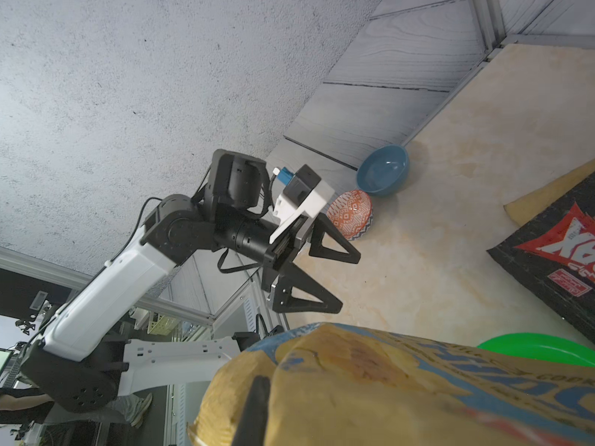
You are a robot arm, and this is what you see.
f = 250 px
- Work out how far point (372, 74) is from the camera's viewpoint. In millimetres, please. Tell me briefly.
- The depth of point (372, 74) is 566mm.
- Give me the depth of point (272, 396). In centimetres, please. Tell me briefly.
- In this image, the depth of point (272, 396) is roughly 8cm.
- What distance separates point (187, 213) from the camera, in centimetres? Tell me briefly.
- The depth of point (187, 213) is 29cm.
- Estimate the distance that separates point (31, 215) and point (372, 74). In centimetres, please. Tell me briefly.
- Point (31, 215) and point (372, 74) sit about 79cm from each other.
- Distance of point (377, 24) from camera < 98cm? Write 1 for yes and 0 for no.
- 1
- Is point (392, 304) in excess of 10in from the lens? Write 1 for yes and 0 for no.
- 1
